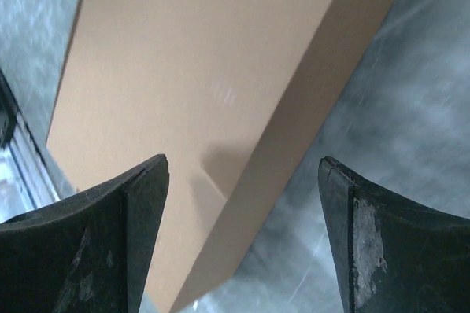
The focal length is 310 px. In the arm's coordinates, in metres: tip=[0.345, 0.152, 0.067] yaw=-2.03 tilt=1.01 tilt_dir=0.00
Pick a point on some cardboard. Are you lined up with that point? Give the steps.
Cardboard: pixel (205, 60)
Going straight down, the gripper lands at: (249, 158)
Gap right in the image ≈ -0.023 m
Gap up in the image ≈ 0.048 m
Image right, in the arm's axes = (cos(yaw), sin(yaw)) = (cos(-2.03), sin(-2.03)) = (-0.443, -0.896)
Image up, in the arm's axes = (-sin(yaw), cos(yaw)) = (0.896, -0.443)
Move = gap right · image right + gap up · image up = -0.023 · (-0.443, -0.896) + 0.048 · (0.896, -0.443) = (0.053, -0.001) m
Goal = tip + move = (0.345, 0.152) + (0.053, -0.001) = (0.398, 0.151) m
Distance to move = √(0.053² + (-0.001)²) = 0.053 m
Lined up (within 0.02 m)? 0.053 ≥ 0.02, so no
